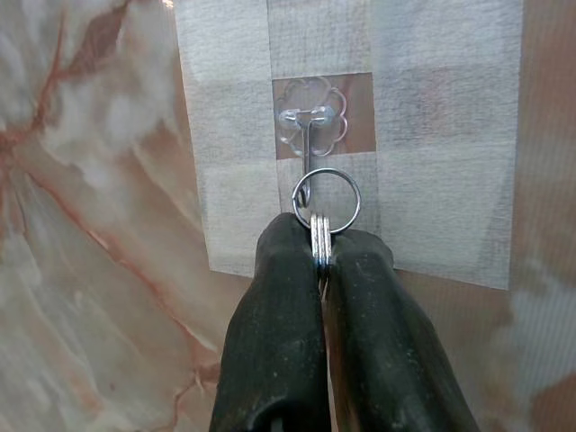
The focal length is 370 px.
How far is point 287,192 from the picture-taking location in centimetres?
11.1

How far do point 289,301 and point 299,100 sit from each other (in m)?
0.06

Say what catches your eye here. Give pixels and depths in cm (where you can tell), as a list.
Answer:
- key ring (326, 199)
- hook (308, 153): 10.5 cm

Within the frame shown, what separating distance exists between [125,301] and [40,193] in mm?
62

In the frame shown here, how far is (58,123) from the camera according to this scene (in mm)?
147

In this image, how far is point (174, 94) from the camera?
0.389 ft

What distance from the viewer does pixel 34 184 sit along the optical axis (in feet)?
0.54

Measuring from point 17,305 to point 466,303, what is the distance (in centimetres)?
22.0

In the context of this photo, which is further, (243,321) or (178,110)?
(178,110)

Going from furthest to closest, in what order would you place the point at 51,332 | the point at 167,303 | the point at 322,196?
the point at 51,332 → the point at 167,303 → the point at 322,196

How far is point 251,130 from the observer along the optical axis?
110 mm

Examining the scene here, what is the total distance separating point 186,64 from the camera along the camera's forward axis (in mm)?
113

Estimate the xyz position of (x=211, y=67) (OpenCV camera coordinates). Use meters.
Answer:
(-0.024, -0.045, 0.110)

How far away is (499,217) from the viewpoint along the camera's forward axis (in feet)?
0.29

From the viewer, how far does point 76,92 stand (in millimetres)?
138

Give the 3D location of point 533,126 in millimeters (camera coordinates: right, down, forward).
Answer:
(54, -20, 81)

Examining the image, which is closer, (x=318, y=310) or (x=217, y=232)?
(x=318, y=310)
